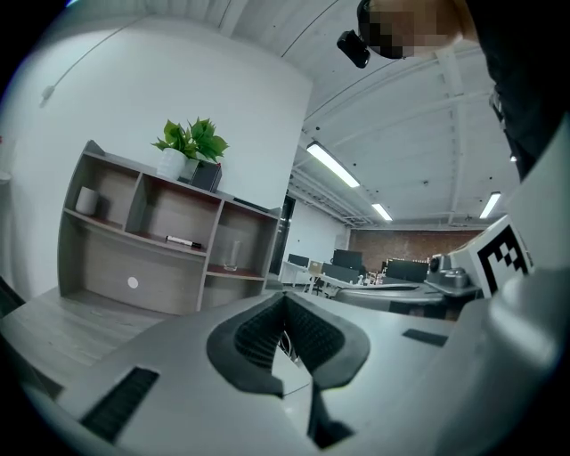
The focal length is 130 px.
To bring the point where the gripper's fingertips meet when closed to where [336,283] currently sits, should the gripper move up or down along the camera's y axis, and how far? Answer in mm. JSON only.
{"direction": "down", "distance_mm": 1019}

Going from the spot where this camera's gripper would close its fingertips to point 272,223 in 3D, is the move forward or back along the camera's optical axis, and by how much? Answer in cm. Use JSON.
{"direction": "forward", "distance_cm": 51.5}

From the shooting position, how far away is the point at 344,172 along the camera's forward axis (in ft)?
6.299

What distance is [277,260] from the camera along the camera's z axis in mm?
3907

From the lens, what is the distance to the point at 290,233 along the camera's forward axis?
4.057m

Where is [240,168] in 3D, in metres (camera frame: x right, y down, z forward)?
(-0.217, -0.290, 0.625)

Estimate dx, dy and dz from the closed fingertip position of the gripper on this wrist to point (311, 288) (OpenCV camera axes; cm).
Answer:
(60.4, 129.7, 264.1)

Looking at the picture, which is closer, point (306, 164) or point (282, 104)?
point (282, 104)

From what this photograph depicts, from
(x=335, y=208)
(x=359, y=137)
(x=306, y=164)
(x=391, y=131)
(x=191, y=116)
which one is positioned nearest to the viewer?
(x=191, y=116)

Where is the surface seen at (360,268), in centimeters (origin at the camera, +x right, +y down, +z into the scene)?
(136.0, 74.4, 212.6)

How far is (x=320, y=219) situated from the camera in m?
4.679

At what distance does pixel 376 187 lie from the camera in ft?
8.804

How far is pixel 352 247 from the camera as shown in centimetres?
519.1

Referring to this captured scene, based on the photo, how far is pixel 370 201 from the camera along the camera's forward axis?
10.183ft

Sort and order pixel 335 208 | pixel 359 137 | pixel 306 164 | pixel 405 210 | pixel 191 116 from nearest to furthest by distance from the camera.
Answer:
pixel 191 116 → pixel 359 137 → pixel 306 164 → pixel 405 210 → pixel 335 208

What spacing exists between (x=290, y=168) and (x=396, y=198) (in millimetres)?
3428

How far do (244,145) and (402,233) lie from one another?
538.5cm

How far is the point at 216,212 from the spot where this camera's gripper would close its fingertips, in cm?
45.4

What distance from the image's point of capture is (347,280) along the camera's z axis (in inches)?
85.79

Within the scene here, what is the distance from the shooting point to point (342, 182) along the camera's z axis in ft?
9.558

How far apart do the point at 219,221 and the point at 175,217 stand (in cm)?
19.5

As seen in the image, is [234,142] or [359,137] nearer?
[234,142]

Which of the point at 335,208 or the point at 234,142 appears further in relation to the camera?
the point at 335,208

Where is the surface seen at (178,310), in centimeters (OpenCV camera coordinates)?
(-47.3, 38.0, 45.6)

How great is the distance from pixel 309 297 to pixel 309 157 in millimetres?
2480

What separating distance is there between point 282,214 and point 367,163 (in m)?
2.609

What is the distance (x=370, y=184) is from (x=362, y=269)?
1.886 m
